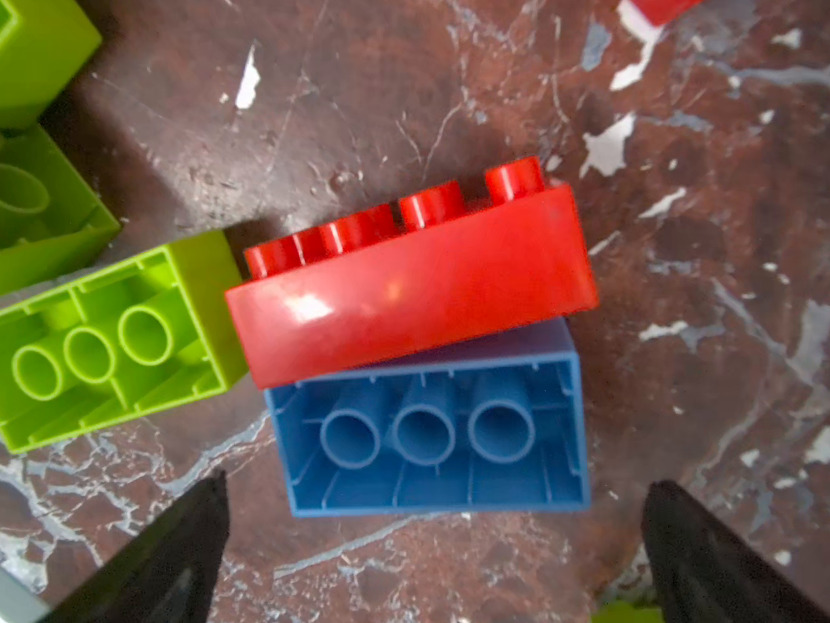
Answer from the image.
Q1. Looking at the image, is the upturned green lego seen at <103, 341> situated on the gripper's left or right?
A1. Left, that's it.

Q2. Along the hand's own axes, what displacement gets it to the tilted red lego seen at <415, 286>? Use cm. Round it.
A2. Go 0 cm left, 5 cm up and 0 cm forward.

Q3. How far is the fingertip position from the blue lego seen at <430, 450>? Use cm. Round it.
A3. I estimate 1 cm.

